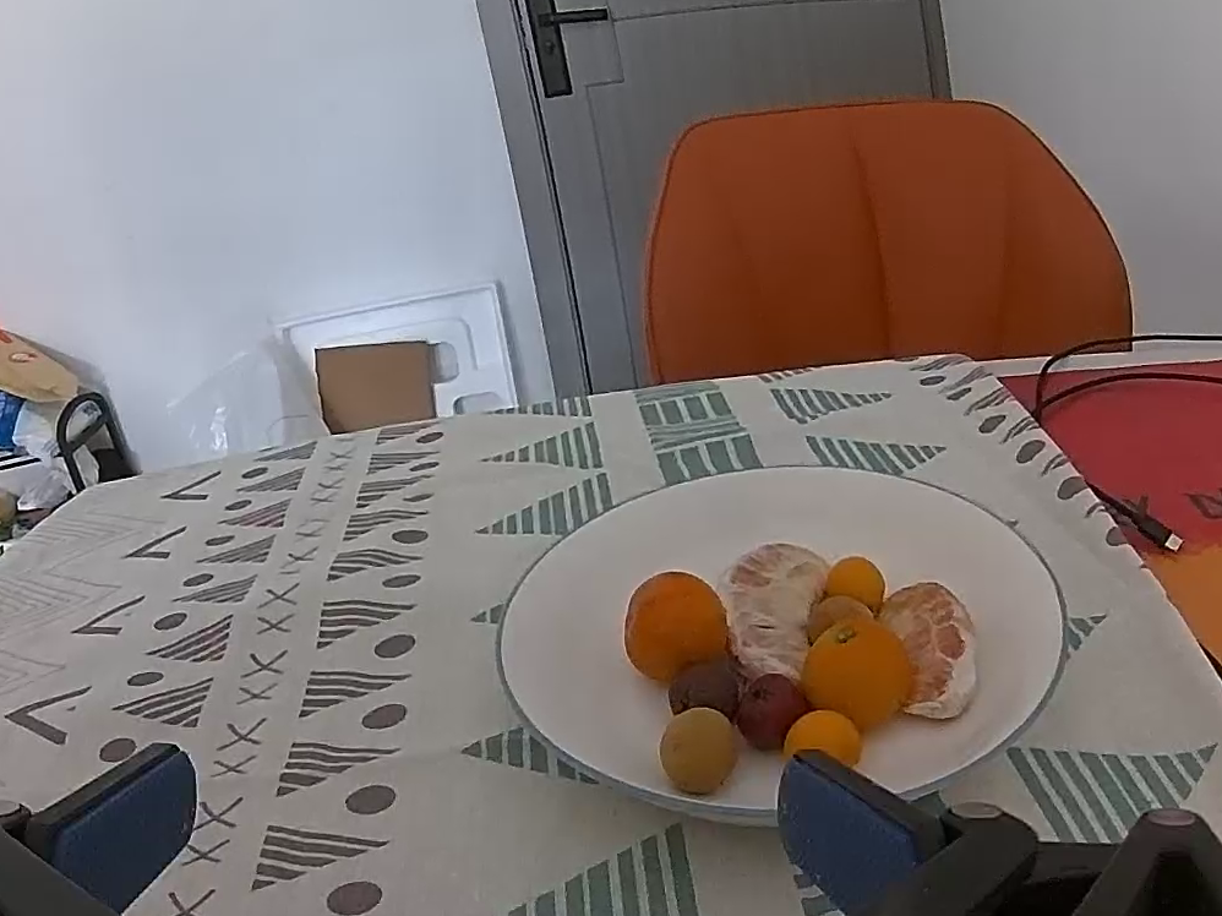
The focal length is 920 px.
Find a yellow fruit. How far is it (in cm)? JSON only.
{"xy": [697, 745], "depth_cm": 27.7}
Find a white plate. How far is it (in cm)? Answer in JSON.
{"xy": [561, 641], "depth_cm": 34.4}
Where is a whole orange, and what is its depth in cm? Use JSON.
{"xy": [860, 668], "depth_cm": 27.8}
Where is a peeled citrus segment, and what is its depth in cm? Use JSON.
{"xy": [928, 617], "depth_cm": 30.3}
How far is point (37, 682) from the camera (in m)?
0.43
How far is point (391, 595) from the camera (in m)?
0.44
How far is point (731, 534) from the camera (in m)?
0.39
